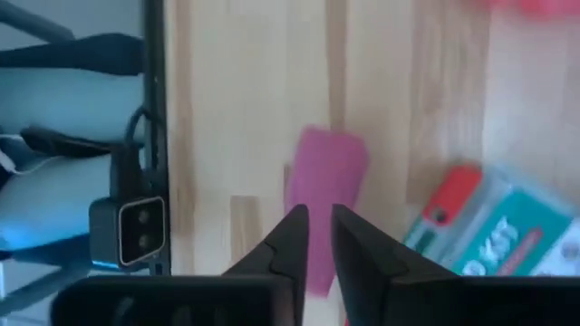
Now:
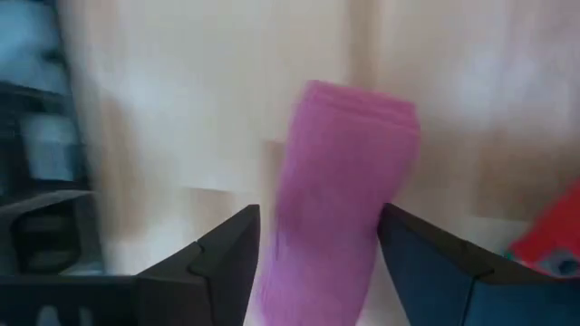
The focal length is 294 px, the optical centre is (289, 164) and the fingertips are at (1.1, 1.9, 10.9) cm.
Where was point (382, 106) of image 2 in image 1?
[347, 141]
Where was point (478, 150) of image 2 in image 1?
[403, 165]
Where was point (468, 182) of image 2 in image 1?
[400, 184]
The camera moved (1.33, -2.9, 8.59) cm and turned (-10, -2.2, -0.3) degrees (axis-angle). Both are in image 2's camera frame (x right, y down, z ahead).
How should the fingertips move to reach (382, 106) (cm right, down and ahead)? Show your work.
In image 1: (347, 141)
Lens distortion: small
Corrected for the turn = (347, 141) rotated by (10, 2.2, 0.3) degrees = (361, 88)
Disparity in x = 361 − 382 = -21 px
Pixels from centre = 361 − 289 = 72 px
Depth = (focal length × move right − pixels from centre × move ahead) / disparity = (294 × 1.33 − 72 × 8.59) / (-21) = (391.02 − 618.48) / (-21) = -227.46 / (-21) = 10.8 cm
Right of the camera = (x − centre x) × depth / focal length = (382 − 289) × 10.8 / 294 = 3.4 cm
Down from the camera = (y − centre y) × depth / focal length = (106 − 164) × 10.8 / 294 = -2.1 cm
From the fingertips = (right, down, depth) − fingertips = (3.4, -2.1, 10.8) − (1.1, 1.9, 10.9) = (2.3, -4.0, -0.1) cm
Would closing now pinch that exact spot? no
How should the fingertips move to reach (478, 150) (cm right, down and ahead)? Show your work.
In image 1: (403, 165)
Lens distortion: small
Corrected for the turn = (403, 165) rotated by (10, 2.2, 0.3) degrees = (418, 113)
Disparity in x = 418 − 478 = -60 px
Pixels from centre = 418 − 289 = 129 px
Depth = (focal length × move right − pixels from centre × move ahead) / disparity = (294 × 1.33 − 129 × 8.59) / (-60) = (391.02 − 1108.11) / (-60) = -717.09 / (-60) = 12.0 cm
Right of the camera = (x − centre x) × depth / focal length = (478 − 289) × 12.0 / 294 = 7.7 cm
Down from the camera = (y − centre y) × depth / focal length = (150 − 164) × 12.0 / 294 = -0.6 cm
From the fingertips = (right, down, depth) − fingertips = (7.7, -0.6, 12.0) − (1.1, 1.9, 10.9) = (6.6, -2.5, 1.1) cm
Would closing now pinch that exact spot? no
